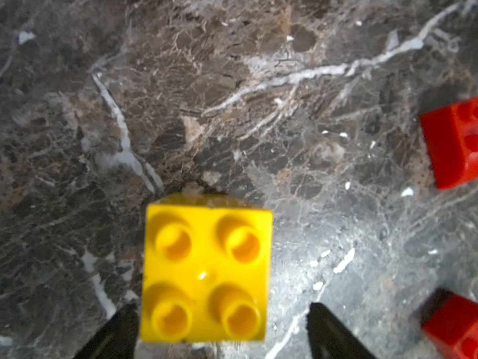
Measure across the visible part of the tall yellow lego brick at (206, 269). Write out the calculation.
Physical size ≈ 3.1 cm
Opposite edges: (144, 266), (269, 273)
Size in the image = √((269 − 144)² + (273 − 266)²) = 125 px
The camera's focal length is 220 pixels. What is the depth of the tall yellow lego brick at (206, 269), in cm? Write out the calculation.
Distance from the camera = focal length × physical size ÷ size in the image = 220 × 3.1 ÷ 125 = 5.5 cm
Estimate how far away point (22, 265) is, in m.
0.12
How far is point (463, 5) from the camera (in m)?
0.15
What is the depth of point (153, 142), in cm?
12.9
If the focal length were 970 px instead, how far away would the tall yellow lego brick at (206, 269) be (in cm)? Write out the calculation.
Distance from the camera = focal length × physical size ÷ size in the image = 970 × 3.1 ÷ 125 = 24.1 cm
